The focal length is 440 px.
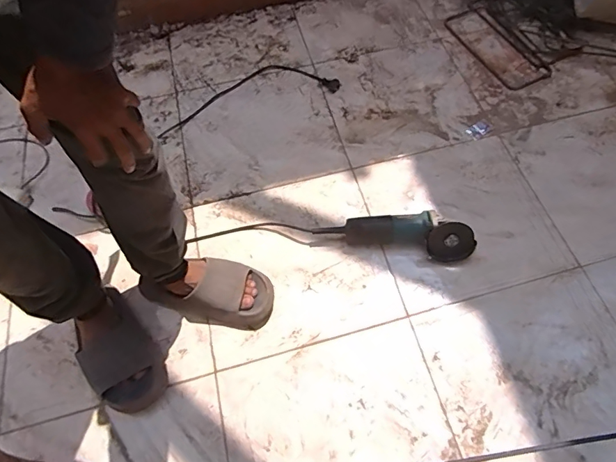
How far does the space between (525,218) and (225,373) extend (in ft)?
2.46

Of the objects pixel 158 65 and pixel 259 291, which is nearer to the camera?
pixel 259 291

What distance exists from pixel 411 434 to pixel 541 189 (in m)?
0.65

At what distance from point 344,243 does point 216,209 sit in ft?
1.06

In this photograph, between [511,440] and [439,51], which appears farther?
[439,51]

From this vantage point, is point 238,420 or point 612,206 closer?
point 238,420

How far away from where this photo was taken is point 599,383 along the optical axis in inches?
31.18

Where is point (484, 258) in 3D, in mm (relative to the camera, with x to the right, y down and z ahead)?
(390, 61, 939)

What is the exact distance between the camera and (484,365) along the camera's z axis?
0.83 m

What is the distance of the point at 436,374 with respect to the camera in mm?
831

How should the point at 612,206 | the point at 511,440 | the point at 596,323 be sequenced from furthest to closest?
the point at 612,206
the point at 596,323
the point at 511,440

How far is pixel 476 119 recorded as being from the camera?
3.746ft

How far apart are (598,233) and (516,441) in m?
0.50

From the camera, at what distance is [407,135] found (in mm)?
1136

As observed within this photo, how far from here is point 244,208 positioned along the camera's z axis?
3.455 ft

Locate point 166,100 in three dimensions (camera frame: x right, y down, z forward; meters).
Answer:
(-0.396, -0.366, 1.255)

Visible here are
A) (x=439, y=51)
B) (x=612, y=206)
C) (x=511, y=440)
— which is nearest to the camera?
(x=511, y=440)

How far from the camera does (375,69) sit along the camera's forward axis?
4.193 feet

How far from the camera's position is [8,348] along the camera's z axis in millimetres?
926

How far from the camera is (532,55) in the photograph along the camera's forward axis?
1241 mm

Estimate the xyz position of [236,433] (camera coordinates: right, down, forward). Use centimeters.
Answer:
(-13.0, 37.1, 80.8)

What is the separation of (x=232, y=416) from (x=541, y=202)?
82.7 cm

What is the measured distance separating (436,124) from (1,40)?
935mm
